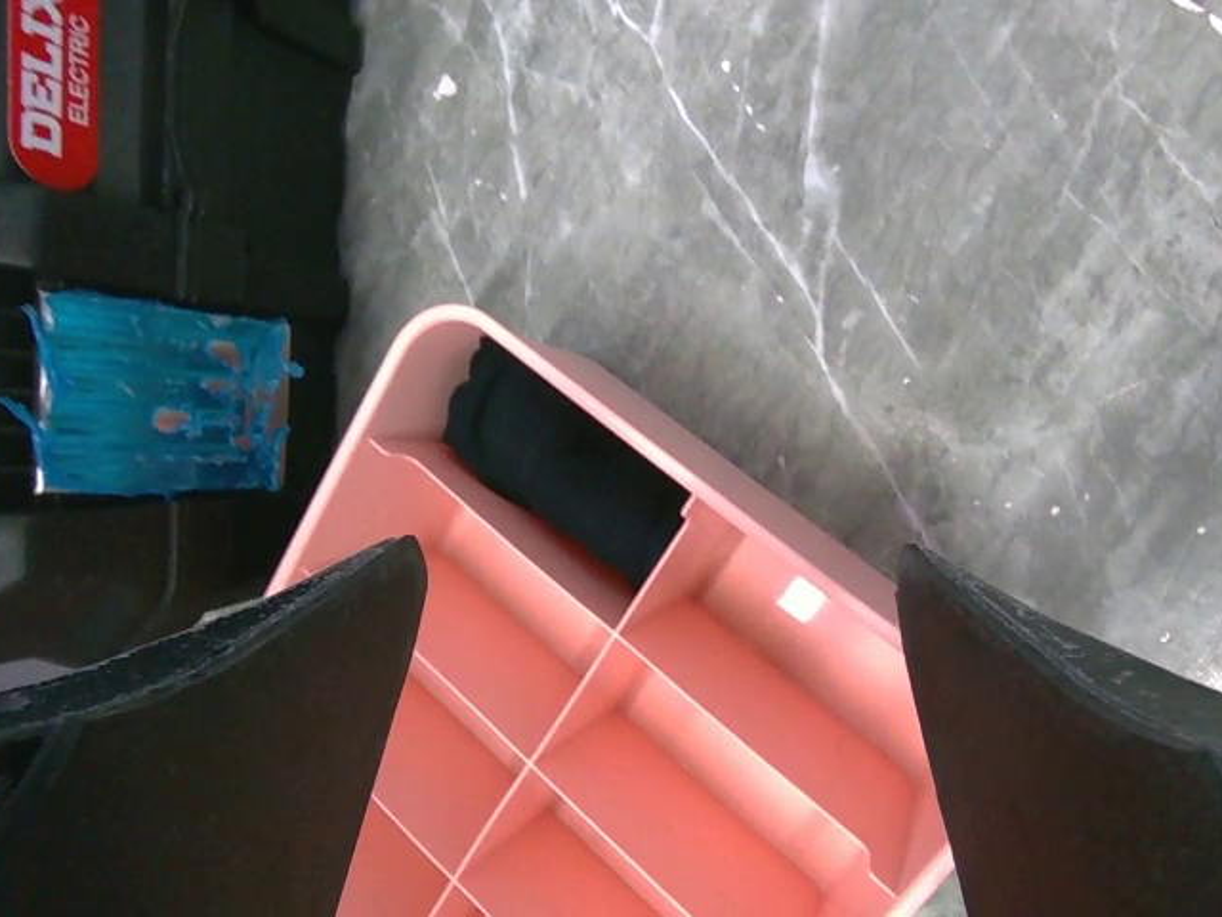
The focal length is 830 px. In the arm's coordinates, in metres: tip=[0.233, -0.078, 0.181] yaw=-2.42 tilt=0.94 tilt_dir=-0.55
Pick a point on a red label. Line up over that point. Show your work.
Red label: pixel (54, 42)
Going straight down, the gripper lands at: (848, 511)
Gap right in the image ~ -0.222 m
Gap up in the image ~ 0.147 m
Image right, in the arm's axes = (cos(yaw), sin(yaw)) = (cos(-2.42), sin(-2.42)) = (-0.751, -0.661)
Image up, in the arm's axes = (-sin(yaw), cos(yaw)) = (0.661, -0.751)
Move = gap right * image right + gap up * image up = -0.222 * (-0.751, -0.661) + 0.147 * (0.661, -0.751) = (0.264, 0.036) m
Target = tip + move = (0.233, -0.078) + (0.264, 0.036) = (0.497, -0.042) m
Distance to move = sqrt(0.264**2 + 0.036**2) = 0.266 m
Lined up before the move (within 0.02 m)? 0.266 >= 0.02, so no
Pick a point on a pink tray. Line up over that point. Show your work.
Pink tray: pixel (655, 749)
Going straight down, the gripper lands at: (848, 511)
Gap right in the image ~ -0.074 m
Gap up in the image ~ -0.098 m
Image right, in the arm's axes = (cos(yaw), sin(yaw)) = (cos(-2.42), sin(-2.42)) = (-0.751, -0.661)
Image up, in the arm's axes = (-sin(yaw), cos(yaw)) = (0.661, -0.751)
Move = gap right * image right + gap up * image up = -0.074 * (-0.751, -0.661) + (-0.098) * (0.661, -0.751) = (-0.009, 0.123) m
Target = tip + move = (0.233, -0.078) + (-0.009, 0.123) = (0.224, 0.045) m
Distance to move = sqrt((-0.009)**2 + 0.123**2) = 0.123 m
Lined up before the move (within 0.02 m)? 0.123 >= 0.02, so no
